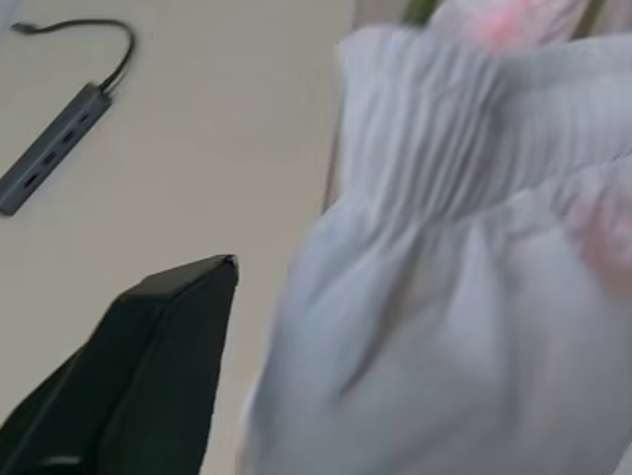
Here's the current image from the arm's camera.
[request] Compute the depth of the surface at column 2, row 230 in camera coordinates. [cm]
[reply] The camera is 48.0 cm from the surface at column 2, row 230.
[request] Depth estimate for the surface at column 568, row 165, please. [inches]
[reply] Roughly 4.2 in from the viewpoint.
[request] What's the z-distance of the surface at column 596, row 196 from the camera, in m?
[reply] 0.115 m from the camera.
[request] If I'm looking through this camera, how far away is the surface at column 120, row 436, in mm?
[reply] Depth: 67 mm.
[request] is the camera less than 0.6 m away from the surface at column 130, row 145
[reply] Yes
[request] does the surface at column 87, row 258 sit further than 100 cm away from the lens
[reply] No
